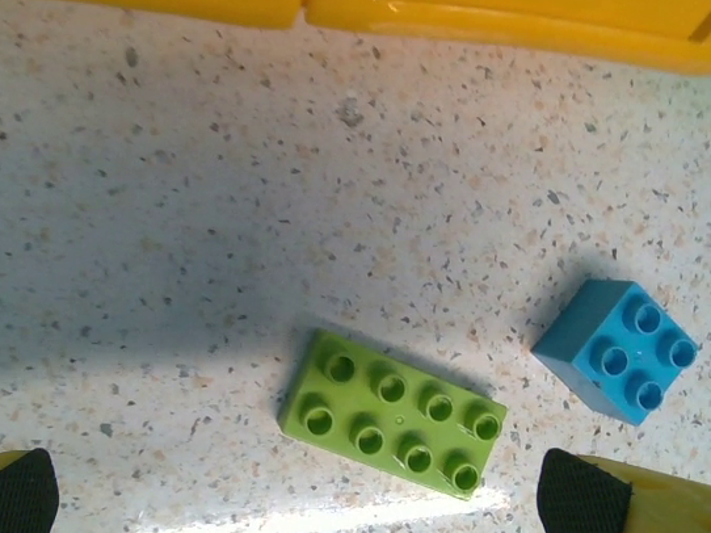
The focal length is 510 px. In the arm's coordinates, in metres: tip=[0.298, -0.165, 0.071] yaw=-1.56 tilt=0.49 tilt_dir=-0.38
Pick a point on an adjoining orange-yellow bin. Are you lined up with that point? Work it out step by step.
Adjoining orange-yellow bin: at (651, 22)
Going straight down, the gripper lands at: (259, 402)
Gap right in the picture ≈ 0.096 m
Gap up in the picture ≈ 0.101 m
Picture right, in the arm's axes = (cos(yaw), sin(yaw)) = (cos(-1.56), sin(-1.56)) = (0.011, -1.000)
Picture up, in the arm's axes = (-sin(yaw), cos(yaw)) = (1.000, 0.011)
Move = gap right · picture right + gap up · picture up = 0.096 · (0.011, -1.000) + 0.101 · (1.000, 0.011) = (0.102, -0.095) m
New position = tip + move = (0.298, -0.165) + (0.102, -0.095) = (0.400, -0.260) m
Length of the move = √(0.102² + (-0.095)²) = 0.139 m
Lined up (within 0.02 m)? 0.139 ≥ 0.02, so no
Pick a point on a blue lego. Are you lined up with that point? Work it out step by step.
Blue lego: at (613, 345)
Going straight down, the gripper lands at: (259, 402)
Gap right in the picture ≈ 0.099 m
Gap up in the picture ≈ 0.017 m
Picture right, in the arm's axes = (cos(yaw), sin(yaw)) = (cos(-1.56), sin(-1.56)) = (0.011, -1.000)
Picture up, in the arm's axes = (-sin(yaw), cos(yaw)) = (1.000, 0.011)
Move = gap right · picture right + gap up · picture up = 0.099 · (0.011, -1.000) + 0.017 · (1.000, 0.011) = (0.018, -0.099) m
New position = tip + move = (0.298, -0.165) + (0.018, -0.099) = (0.316, -0.264) m
Length of the move = √(0.018² + (-0.099)²) = 0.101 m
Lined up (within 0.02 m)? 0.101 ≥ 0.02, so no
